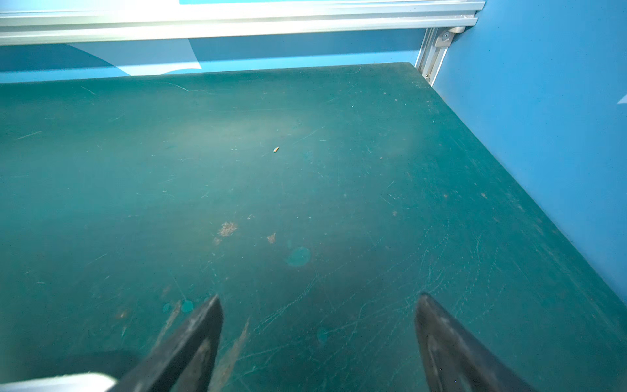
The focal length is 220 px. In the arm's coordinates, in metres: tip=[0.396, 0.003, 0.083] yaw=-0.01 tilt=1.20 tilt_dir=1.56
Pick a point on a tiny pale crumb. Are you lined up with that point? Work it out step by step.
Tiny pale crumb: pixel (276, 149)
Where the gripper would land if it went straight down: (312, 343)
Gap right in the image ≈ -0.044 m
Gap up in the image ≈ 0.179 m
Image right, in the arm's axes = (cos(yaw), sin(yaw)) = (cos(-0.01), sin(-0.01)) = (1.000, -0.010)
Image up, in the arm's axes = (-sin(yaw), cos(yaw)) = (0.010, 1.000)
Move = gap right * image right + gap up * image up = -0.044 * (1.000, -0.010) + 0.179 * (0.010, 1.000) = (-0.042, 0.179) m
New position = tip + move = (0.396, 0.003) + (-0.042, 0.179) = (0.354, 0.182) m
Length of the move = sqrt((-0.042)^2 + 0.179^2) = 0.184 m
Lined up (within 0.02 m)? 0.184 >= 0.02, so no
